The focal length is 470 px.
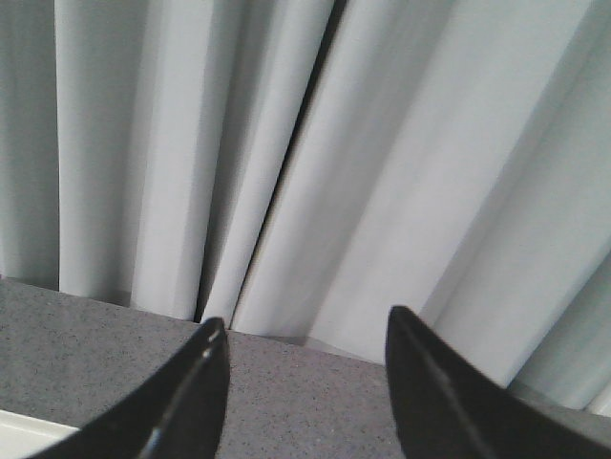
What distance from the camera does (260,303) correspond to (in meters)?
0.63

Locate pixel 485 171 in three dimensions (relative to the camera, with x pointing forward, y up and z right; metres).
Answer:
(0.509, 0.050, 0.197)

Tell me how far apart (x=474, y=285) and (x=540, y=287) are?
0.259ft

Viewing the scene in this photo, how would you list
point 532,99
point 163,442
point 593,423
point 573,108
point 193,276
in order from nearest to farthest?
point 163,442, point 532,99, point 573,108, point 193,276, point 593,423

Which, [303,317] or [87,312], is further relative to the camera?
[303,317]

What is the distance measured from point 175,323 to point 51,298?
0.545 feet

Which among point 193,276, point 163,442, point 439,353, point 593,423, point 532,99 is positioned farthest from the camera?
point 593,423

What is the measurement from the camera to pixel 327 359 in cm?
66.3

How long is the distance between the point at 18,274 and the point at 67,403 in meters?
0.23

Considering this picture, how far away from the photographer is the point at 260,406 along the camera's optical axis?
57.6cm

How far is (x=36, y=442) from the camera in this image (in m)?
0.48

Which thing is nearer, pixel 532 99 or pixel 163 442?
pixel 163 442

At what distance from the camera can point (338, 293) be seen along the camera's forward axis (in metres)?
0.67

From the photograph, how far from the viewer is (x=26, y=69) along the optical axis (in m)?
0.52

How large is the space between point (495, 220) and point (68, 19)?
20.43 inches

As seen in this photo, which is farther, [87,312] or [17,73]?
[87,312]

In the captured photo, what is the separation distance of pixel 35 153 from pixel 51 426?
1.028ft

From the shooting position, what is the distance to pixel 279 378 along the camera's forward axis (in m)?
0.62

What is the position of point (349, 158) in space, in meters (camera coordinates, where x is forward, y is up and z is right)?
(0.533, 0.068, 0.054)

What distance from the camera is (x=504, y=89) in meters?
0.47

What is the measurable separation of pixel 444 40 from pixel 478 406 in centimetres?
47.4

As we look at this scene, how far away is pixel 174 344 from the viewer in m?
0.62

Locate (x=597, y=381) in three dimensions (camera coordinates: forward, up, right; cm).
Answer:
(66.9, -22.9, 41.6)
